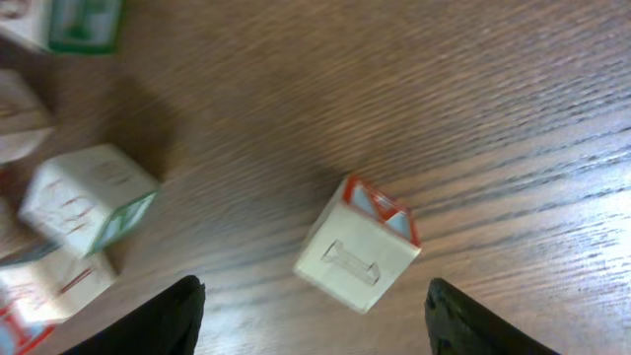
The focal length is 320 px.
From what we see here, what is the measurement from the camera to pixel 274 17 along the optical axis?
0.127 meters

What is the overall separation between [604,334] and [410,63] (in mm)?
137

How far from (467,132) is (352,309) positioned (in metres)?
0.098

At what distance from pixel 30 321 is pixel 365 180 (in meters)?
0.180

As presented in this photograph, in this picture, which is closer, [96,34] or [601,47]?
[601,47]

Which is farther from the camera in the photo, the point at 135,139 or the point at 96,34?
the point at 135,139

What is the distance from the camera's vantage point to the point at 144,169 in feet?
0.534

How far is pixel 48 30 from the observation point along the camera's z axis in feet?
0.375

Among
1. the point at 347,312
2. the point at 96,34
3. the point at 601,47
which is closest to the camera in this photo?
the point at 601,47

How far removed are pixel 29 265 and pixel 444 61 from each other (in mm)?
204

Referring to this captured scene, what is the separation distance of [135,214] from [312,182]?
0.291 ft

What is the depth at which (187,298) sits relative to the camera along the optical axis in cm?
8.5

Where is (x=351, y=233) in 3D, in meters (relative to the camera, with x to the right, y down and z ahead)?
(0.013, 0.019, 0.109)

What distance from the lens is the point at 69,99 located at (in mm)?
161

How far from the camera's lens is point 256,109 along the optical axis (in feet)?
0.459

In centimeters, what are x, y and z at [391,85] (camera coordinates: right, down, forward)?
(3.1, -3.5, 12.4)

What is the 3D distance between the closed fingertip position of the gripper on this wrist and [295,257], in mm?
63

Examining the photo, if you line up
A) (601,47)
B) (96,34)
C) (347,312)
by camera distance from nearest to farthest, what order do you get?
(601,47), (96,34), (347,312)

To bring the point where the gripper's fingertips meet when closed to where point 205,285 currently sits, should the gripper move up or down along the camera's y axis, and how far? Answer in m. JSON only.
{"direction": "down", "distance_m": 0.025}

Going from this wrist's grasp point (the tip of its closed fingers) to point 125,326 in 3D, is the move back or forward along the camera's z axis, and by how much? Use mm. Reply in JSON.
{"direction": "back", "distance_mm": 31}

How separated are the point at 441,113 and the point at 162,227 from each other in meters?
0.148

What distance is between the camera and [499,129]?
12.0 centimetres

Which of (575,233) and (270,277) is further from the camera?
(270,277)

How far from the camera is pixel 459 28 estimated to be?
4.47 inches

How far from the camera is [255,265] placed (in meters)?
0.164

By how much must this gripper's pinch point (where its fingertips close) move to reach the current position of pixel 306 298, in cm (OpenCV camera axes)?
(-0.3, 2.7, 6.7)

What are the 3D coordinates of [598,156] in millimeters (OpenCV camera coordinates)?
(103, -7, 114)
